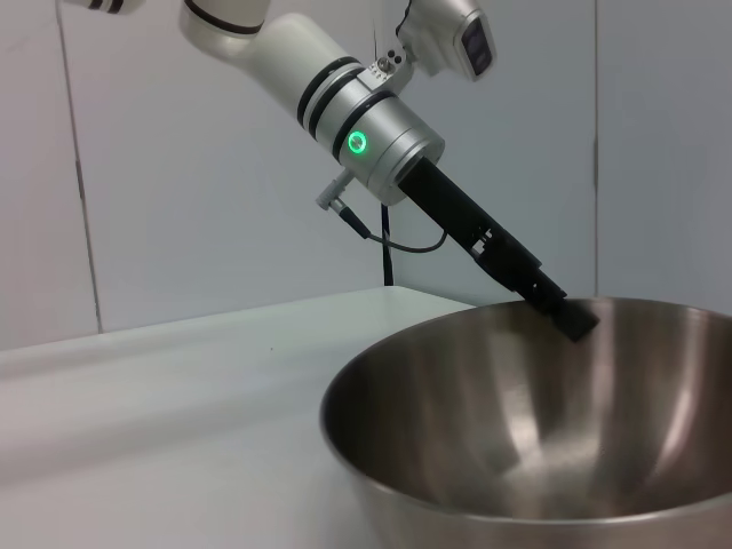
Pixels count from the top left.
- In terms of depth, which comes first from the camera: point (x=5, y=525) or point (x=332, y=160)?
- Point (x=5, y=525), I think.
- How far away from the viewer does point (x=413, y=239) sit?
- 1019 mm.
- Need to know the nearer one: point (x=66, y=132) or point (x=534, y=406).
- Point (x=534, y=406) is closest.
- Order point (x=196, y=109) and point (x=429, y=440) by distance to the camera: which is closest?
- Point (x=429, y=440), I think.
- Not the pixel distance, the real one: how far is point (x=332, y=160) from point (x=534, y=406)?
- Close to 658 mm.
